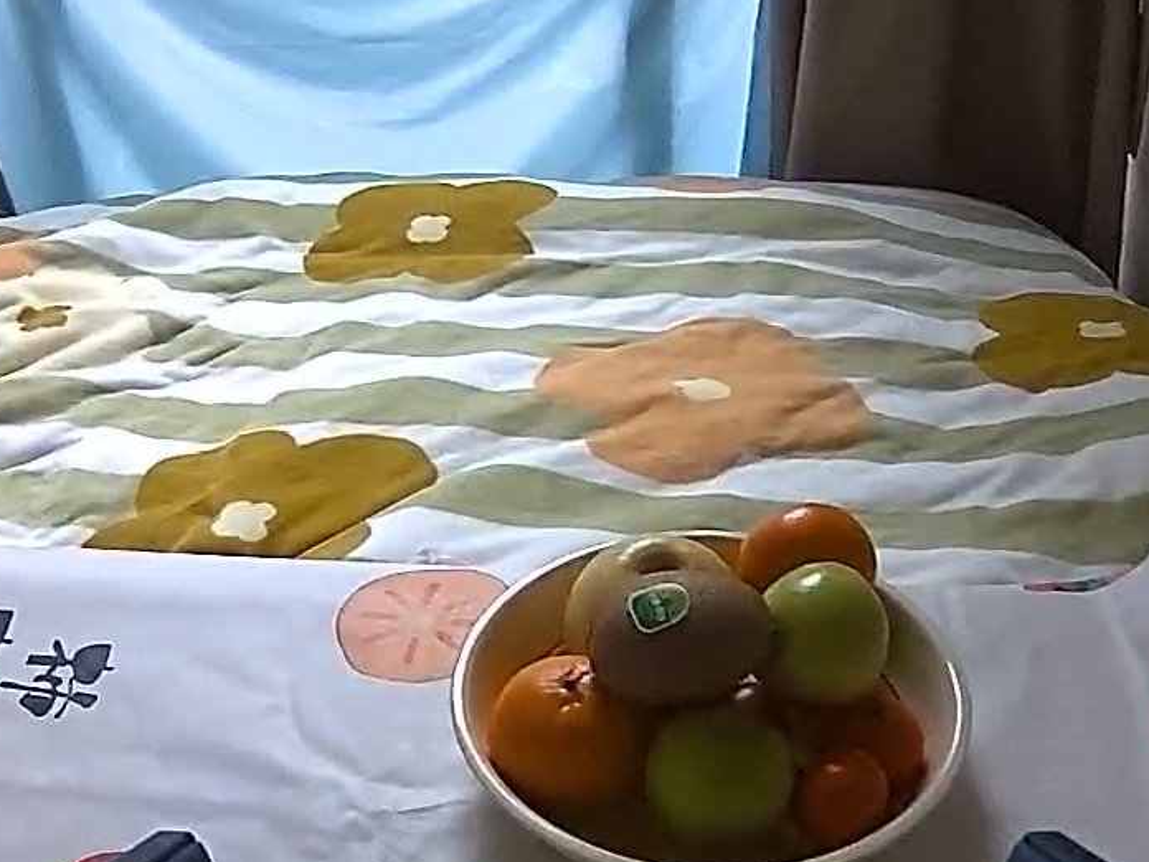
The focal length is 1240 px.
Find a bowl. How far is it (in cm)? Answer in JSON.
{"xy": [633, 846], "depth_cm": 42.8}
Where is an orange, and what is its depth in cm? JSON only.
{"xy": [560, 740], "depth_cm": 42.5}
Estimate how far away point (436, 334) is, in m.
1.18
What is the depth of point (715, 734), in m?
0.42
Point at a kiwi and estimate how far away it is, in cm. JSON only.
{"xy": [679, 636], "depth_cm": 41.7}
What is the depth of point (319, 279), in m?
1.29
